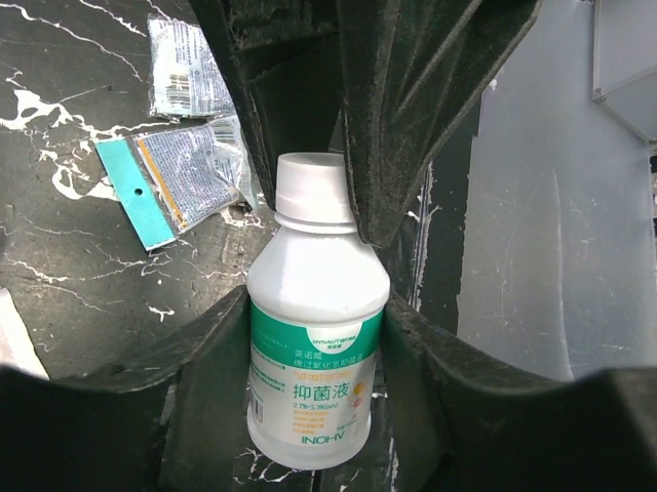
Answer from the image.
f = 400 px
What's the range from the camera to the surface at 507,319?
Answer:
Approximately 411 mm.
How far away does the surface at 72,206 sit from the point where this was shot?
Answer:
246 mm from the camera.
I'd like the distance from the camera to the surface at 533,290.
Answer:
About 439 mm.
Camera distance of the surface at 197,198?
Answer:
266 mm, roughly.
